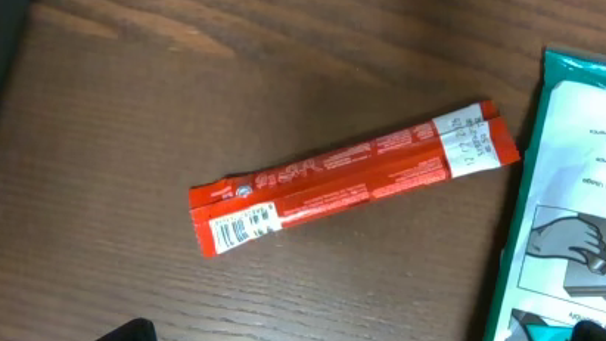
Q1. Can you estimate how far pixel (584, 191) is from pixel (52, 188) in cm?
A1. 25.0 cm

Q2. Can you estimate how far pixel (121, 226) is from pixel (488, 126) in cm?
A2. 18.4 cm

Q3. Can you estimate how far pixel (196, 334) is from pixel (283, 332) in cm?
A3. 4.1 cm

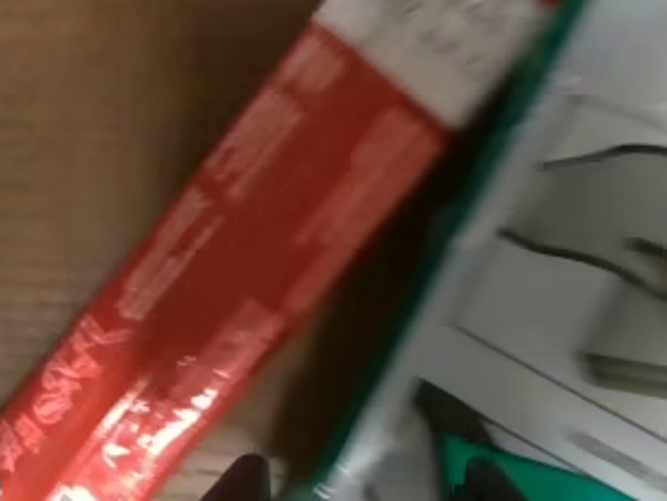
Q4. Can you estimate how far pixel (344, 267) is from pixel (177, 93) in cm?
A4. 4.2 cm

Q5. Can you estimate how far pixel (663, 398) is from pixel (68, 327) in cm?
A5. 9.7 cm

Q6. Can you estimate how far pixel (607, 44) is from pixel (332, 83) in cm?
A6. 4.2 cm

